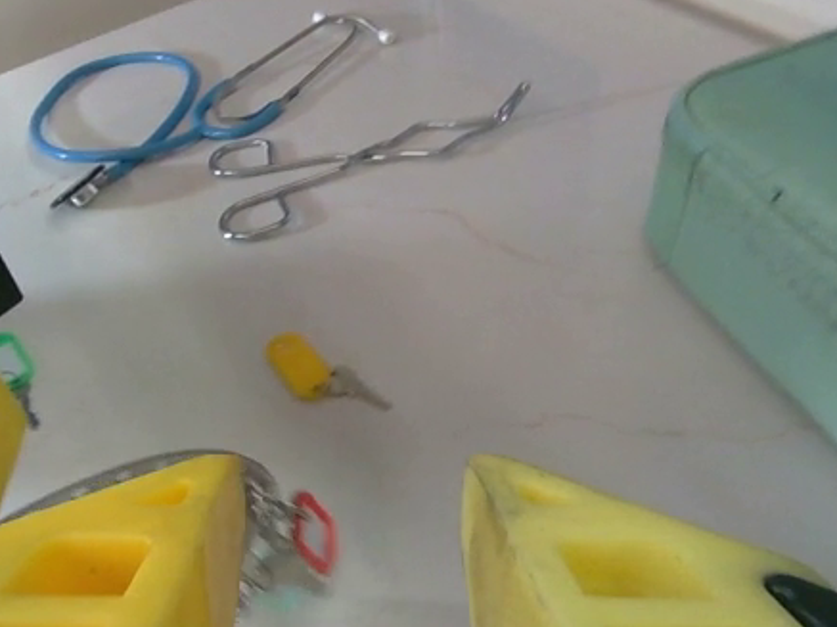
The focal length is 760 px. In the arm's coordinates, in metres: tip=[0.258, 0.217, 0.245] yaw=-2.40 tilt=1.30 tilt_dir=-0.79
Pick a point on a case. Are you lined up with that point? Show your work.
Case: at (826, 244)
Where the gripper would land if lowered straight down: below the picture
Gap right in the picture ~ 0.180 m
Gap up in the picture ~ 0.178 m
Picture right, in the arm's axes = (cos(yaw), sin(yaw)) = (cos(-2.40), sin(-2.40)) = (-0.737, -0.675)
Picture up, in the arm's axes = (-sin(yaw), cos(yaw)) = (0.675, -0.737)
Move = gap right * picture right + gap up * picture up = 0.180 * (-0.737, -0.675) + 0.178 * (0.675, -0.737) = (-0.013, -0.253) m
New position = tip + move = (0.258, 0.217) + (-0.013, -0.253) = (0.245, -0.036) m
Distance to move = sqrt((-0.013)**2 + (-0.253)**2) = 0.253 m
Lined up (within 0.02 m)? 0.253 >= 0.02, so no
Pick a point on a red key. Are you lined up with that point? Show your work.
Red key: at (311, 532)
Where the gripper would land if lowered straight down: below the picture
Gap right in the picture ~ -0.045 m
Gap up in the picture ~ 0.108 m
Picture right, in the arm's axes = (cos(yaw), sin(yaw)) = (cos(-2.40), sin(-2.40)) = (-0.737, -0.675)
Picture up, in the arm's axes = (-sin(yaw), cos(yaw)) = (0.675, -0.737)
Move = gap right * picture right + gap up * picture up = -0.045 * (-0.737, -0.675) + 0.108 * (0.675, -0.737) = (0.106, -0.049) m
New position = tip + move = (0.258, 0.217) + (0.106, -0.049) = (0.364, 0.168) m
Distance to move = sqrt(0.106**2 + (-0.049)**2) = 0.117 m
Lined up (within 0.02 m)? 0.117 >= 0.02, so no
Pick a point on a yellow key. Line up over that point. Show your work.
Yellow key: at (305, 367)
Where the gripper would land if lowered straight down: below the picture
Gap right in the picture ~ -0.051 m
Gap up in the picture ~ 0.193 m
Picture right, in the arm's axes = (cos(yaw), sin(yaw)) = (cos(-2.40), sin(-2.40)) = (-0.737, -0.675)
Picture up, in the arm's axes = (-sin(yaw), cos(yaw)) = (0.675, -0.737)
Move = gap right * picture right + gap up * picture up = -0.051 * (-0.737, -0.675) + 0.193 * (0.675, -0.737) = (0.168, -0.108) m
New position = tip + move = (0.258, 0.217) + (0.168, -0.108) = (0.426, 0.109) m
Distance to move = sqrt(0.168**2 + (-0.108)**2) = 0.200 m
Lined up already (within 0.02 m)? 0.200 >= 0.02, so no
